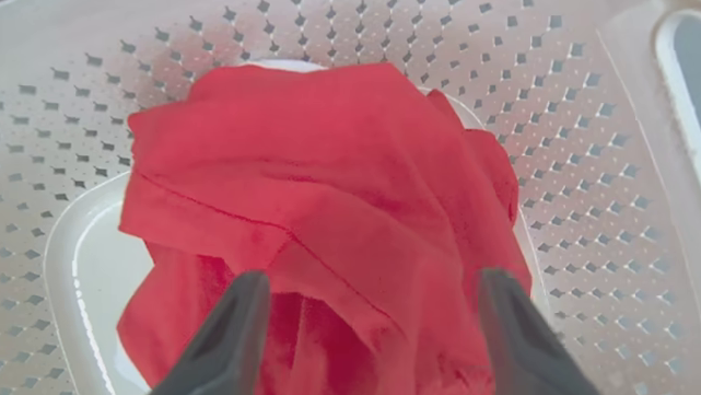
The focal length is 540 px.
[request] Depth reading at the point at x=101, y=316 in mm?
[reply] 278 mm.
[request] Which is closer to the camera if you compare the point at x=561, y=304 and the point at x=174, y=58?
[reply] The point at x=174, y=58.
[request] Give me the depth of the point at x=499, y=3. Use mm.
[reply] 222 mm.
[request] What distance separates the point at x=22, y=94 from the camera in mm?
[reply] 203 mm.
[request] Estimate how far from the lens the point at x=533, y=85 is. Use mm.
[reply] 257 mm.
[request] What's the distance to the point at x=106, y=101 from the camera position in mm?
[reply] 226 mm.
